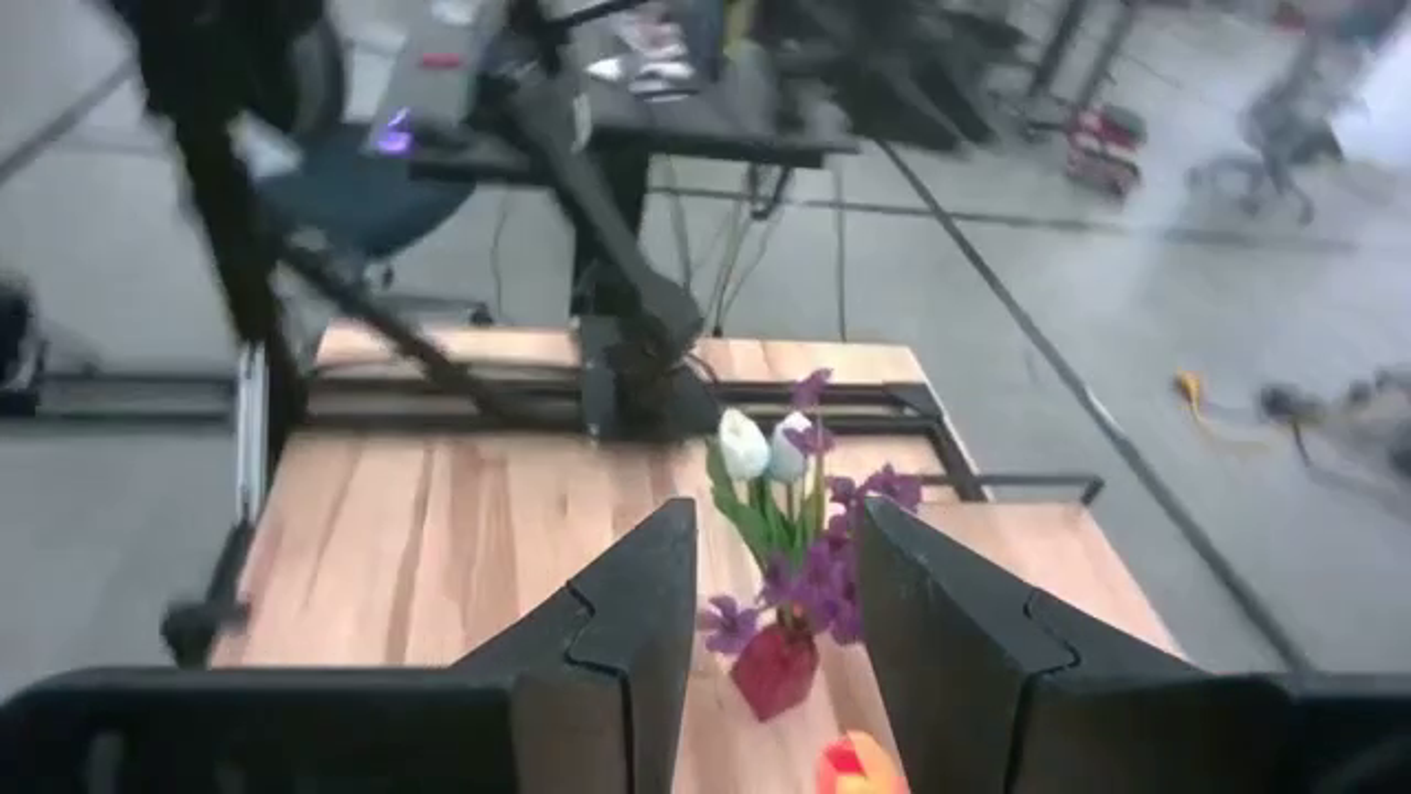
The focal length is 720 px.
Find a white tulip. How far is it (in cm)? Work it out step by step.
Location: (741, 437)
Edges: (737, 411), (750, 478)
Apparent size = sqrt((750 - 737)^2 + (478 - 411)^2) = 68 px
Physical size ≈ 4.3 cm
Depth = focal length * physical size / apparent size = 720 * 4.3 / 68 = 45.5 cm
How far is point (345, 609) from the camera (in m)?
0.592
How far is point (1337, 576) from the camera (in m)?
2.096
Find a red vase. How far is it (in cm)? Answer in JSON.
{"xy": [777, 664], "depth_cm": 56.5}
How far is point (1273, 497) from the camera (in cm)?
230.5
